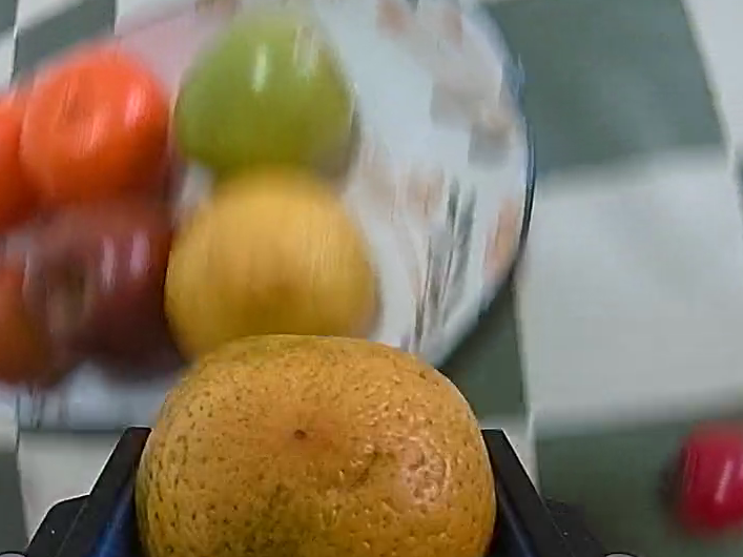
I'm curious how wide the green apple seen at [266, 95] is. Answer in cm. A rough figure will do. 5 cm
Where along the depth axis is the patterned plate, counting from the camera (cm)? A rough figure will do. 21 cm
